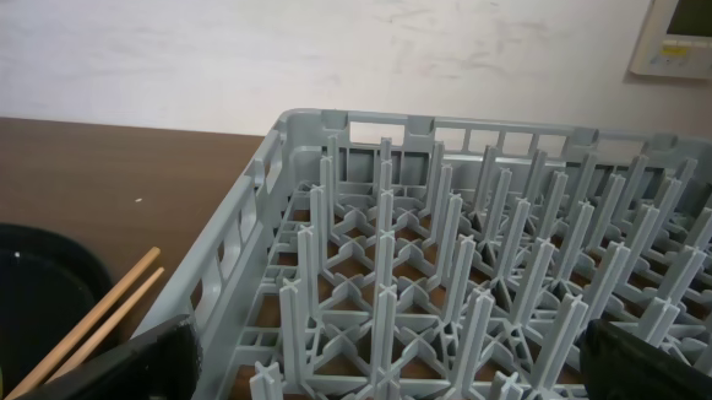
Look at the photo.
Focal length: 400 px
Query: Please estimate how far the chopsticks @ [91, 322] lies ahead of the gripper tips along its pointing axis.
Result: 5 inches
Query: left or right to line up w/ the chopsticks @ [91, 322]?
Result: left
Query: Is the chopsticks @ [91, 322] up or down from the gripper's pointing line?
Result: down
